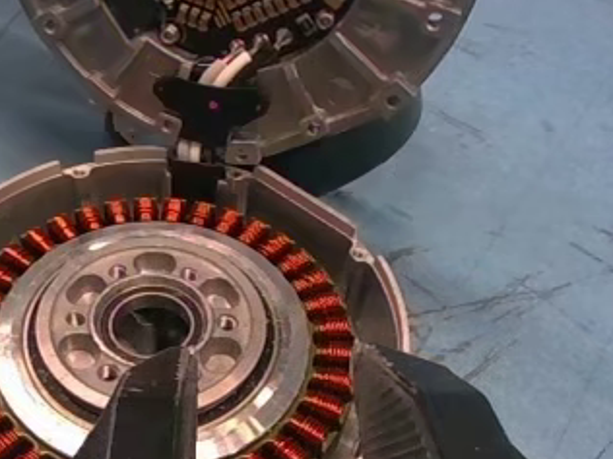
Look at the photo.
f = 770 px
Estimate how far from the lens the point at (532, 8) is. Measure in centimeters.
About 31 centimeters.
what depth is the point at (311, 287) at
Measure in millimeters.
It's about 161 millimeters away.
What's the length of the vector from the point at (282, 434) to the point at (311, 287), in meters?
0.03 meters or so.
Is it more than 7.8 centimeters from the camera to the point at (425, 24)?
yes
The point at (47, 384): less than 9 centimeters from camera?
no
